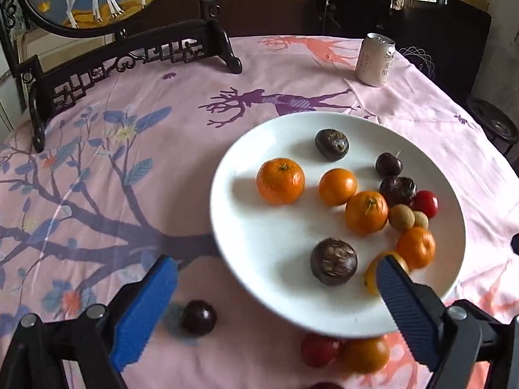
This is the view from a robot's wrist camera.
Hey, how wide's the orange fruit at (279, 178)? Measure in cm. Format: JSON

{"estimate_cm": 4.5}

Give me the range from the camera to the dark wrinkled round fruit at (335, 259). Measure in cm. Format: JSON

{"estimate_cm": 20.3}

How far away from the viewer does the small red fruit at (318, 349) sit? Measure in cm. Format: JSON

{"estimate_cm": 16.1}

